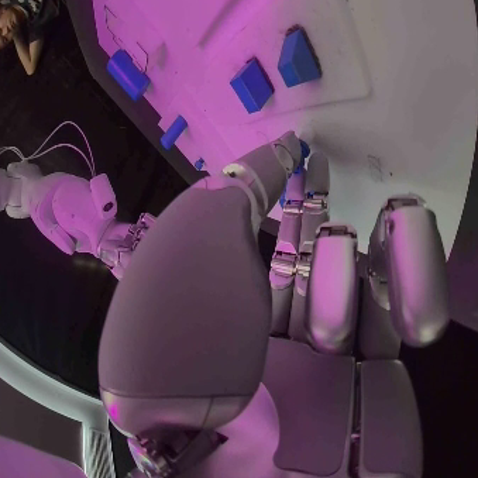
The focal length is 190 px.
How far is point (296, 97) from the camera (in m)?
0.104
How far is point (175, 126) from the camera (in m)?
0.217
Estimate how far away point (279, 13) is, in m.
0.070
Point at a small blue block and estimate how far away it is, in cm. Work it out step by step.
Position in the image: (250, 83)
Opposite edges: (241, 69), (264, 103)
Apparent size = √((264 - 241)² + (103 - 69)²) = 41 px
Actual size ≈ 2.1 cm
Distance = focal length · actual size / apparent size = 190 · 2.1 / 41 = 9.7 cm
